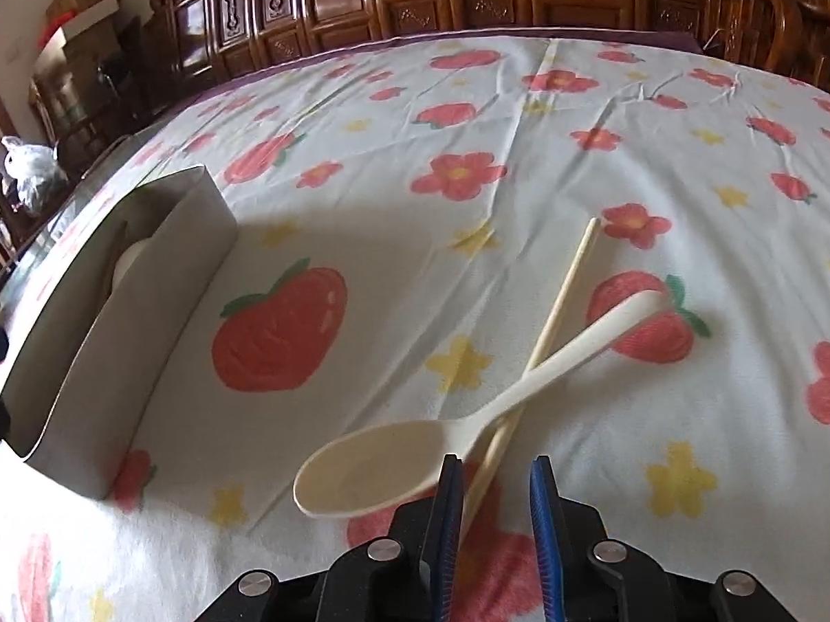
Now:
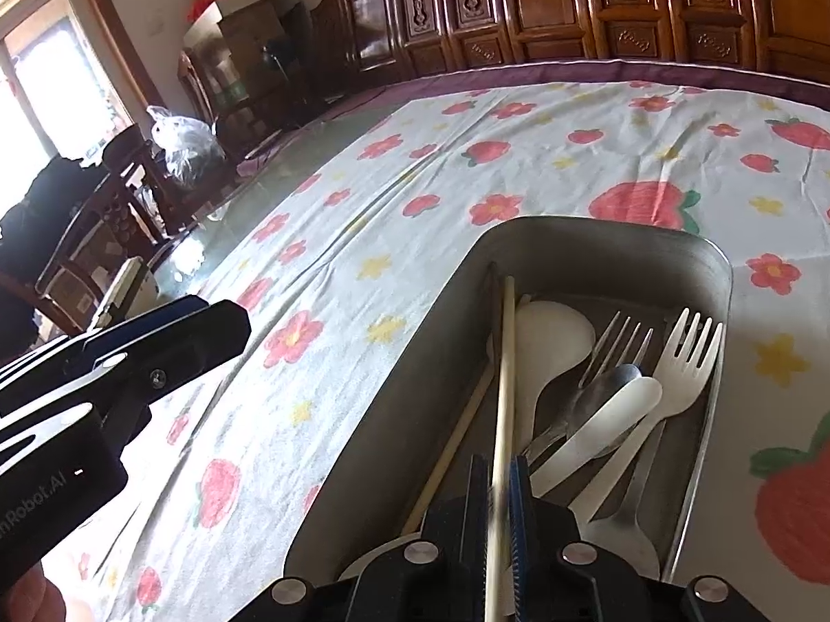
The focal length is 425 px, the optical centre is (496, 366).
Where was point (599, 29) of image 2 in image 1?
[383, 11]
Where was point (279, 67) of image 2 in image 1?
[111, 85]
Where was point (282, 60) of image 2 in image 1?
[114, 78]
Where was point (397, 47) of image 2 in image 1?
[213, 53]
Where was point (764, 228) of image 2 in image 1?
[339, 143]
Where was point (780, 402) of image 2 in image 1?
[263, 263]
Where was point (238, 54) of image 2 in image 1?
[78, 76]
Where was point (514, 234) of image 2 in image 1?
[132, 200]
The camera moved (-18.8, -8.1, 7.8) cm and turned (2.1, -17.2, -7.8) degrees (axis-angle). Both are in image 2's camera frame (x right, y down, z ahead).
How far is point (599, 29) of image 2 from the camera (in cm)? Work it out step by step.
Same point in image 1: (383, 11)
Lens distortion: too large to triangulate
Estimated depth: about 84.1 cm
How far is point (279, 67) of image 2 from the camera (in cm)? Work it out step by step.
Same point in image 1: (111, 85)
Lens distortion: too large to triangulate
Estimated depth: about 112.8 cm
